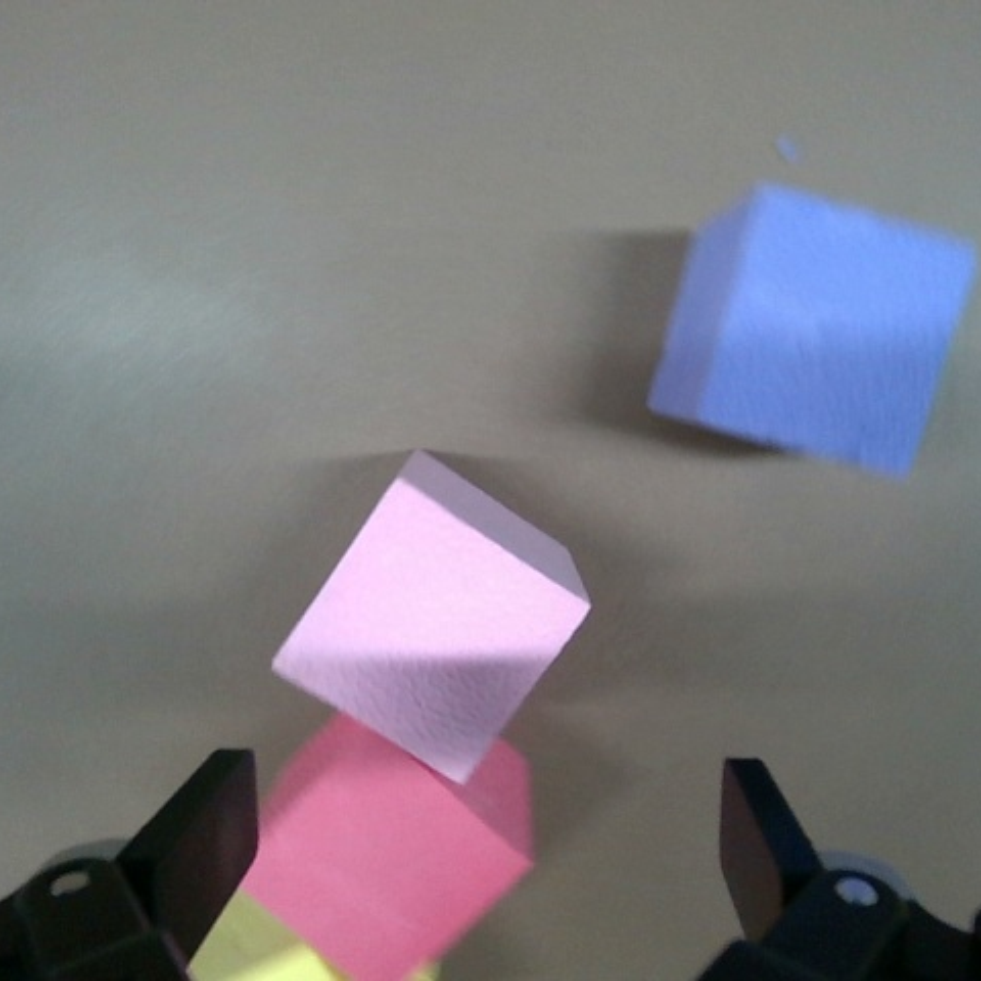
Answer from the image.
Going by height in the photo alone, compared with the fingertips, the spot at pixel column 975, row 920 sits lower.
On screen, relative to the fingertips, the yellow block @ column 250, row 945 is lower.
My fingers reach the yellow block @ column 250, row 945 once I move 82 millimetres left, 87 millimetres down and 78 millimetres forward.
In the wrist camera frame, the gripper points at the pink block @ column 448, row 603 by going up.
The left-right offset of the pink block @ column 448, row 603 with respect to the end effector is 13 millimetres left.
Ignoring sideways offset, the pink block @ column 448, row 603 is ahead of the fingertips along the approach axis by 41 millimetres.
